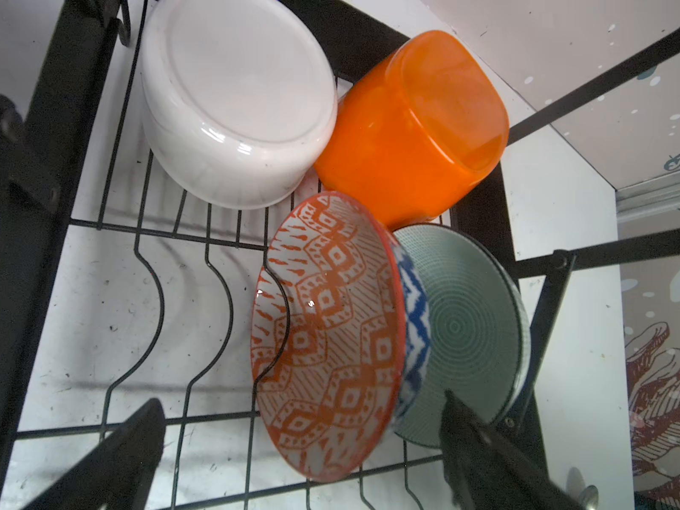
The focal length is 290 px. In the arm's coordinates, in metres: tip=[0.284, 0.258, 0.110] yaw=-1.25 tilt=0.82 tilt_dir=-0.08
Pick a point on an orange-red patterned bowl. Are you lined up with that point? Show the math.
Orange-red patterned bowl: at (327, 336)
Spot straight below the gripper: (243, 378)
Gap right in the image ≈ 0.035 m
Gap up in the image ≈ 0.023 m
Image right, in the arm's axes = (cos(yaw), sin(yaw)) = (cos(-1.25), sin(-1.25)) = (0.315, -0.949)
Image up, in the arm's axes = (-sin(yaw), cos(yaw)) = (0.949, 0.315)
Move = gap right * image right + gap up * image up = 0.035 * (0.315, -0.949) + 0.023 * (0.949, 0.315) = (0.033, -0.026) m
New position = tip + move = (0.284, 0.258) + (0.033, -0.026) = (0.317, 0.232) m
Length of the move = sqrt(0.033^2 + (-0.026)^2) = 0.042 m
Lined up (within 0.02 m)? 0.042 >= 0.02, so no
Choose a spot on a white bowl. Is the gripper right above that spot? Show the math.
White bowl: at (234, 101)
Spot straight below the gripper: (243, 378)
Gap right in the image ≈ -0.025 m
Gap up in the image ≈ 0.125 m
Image right, in the arm's axes = (cos(yaw), sin(yaw)) = (cos(-1.25), sin(-1.25)) = (0.315, -0.949)
Image up, in the arm's axes = (-sin(yaw), cos(yaw)) = (0.949, 0.315)
Move = gap right * image right + gap up * image up = -0.025 * (0.315, -0.949) + 0.125 * (0.949, 0.315) = (0.111, 0.063) m
New position = tip + move = (0.284, 0.258) + (0.111, 0.063) = (0.395, 0.321) m
Length of the move = sqrt(0.111^2 + 0.063^2) = 0.128 m
Lined up (within 0.02 m)? 0.128 >= 0.02, so no
